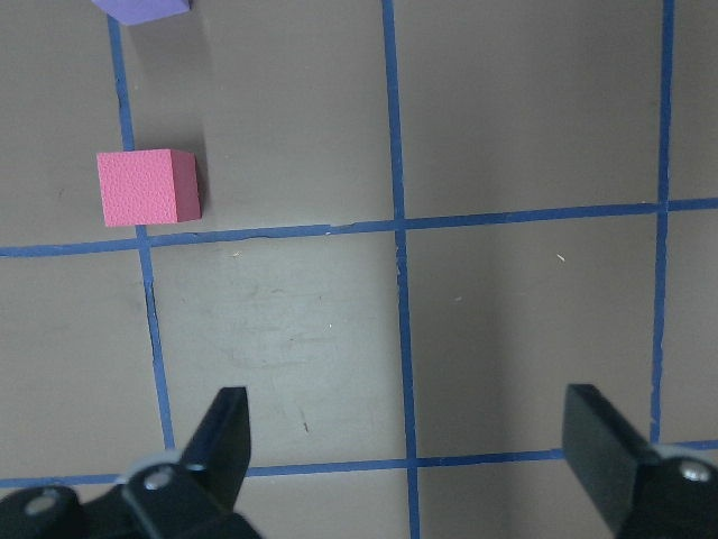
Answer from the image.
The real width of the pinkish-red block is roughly 8.0 centimetres.
